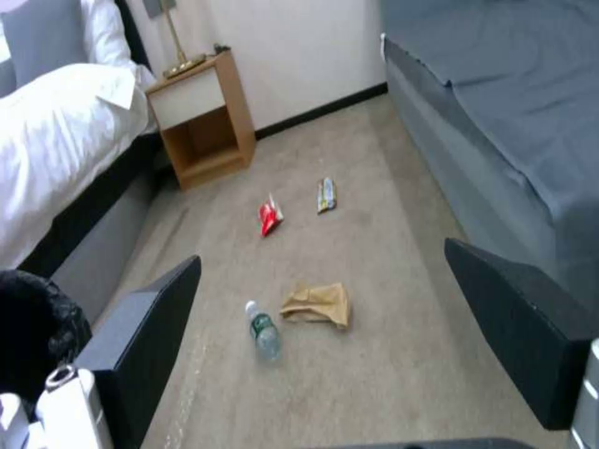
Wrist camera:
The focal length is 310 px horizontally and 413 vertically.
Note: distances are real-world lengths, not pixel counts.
- spatial distance the point at column 305, row 232 to the point at column 437, row 211: 16.6 in
- camera depth of the point at column 281, row 20: 65.9 in
- 3D dist the point at column 524, row 224 to the point at column 463, row 395: 10.1 in
- distance from the point at column 218, row 244 to the point at column 227, row 173: 22.2 in
- the point at column 463, row 395 camera depth: 21.5 in
- the point at column 524, row 224 depth: 17.2 in
- farther from camera (the point at column 227, row 173 vs the point at column 437, row 211): The point at column 227, row 173
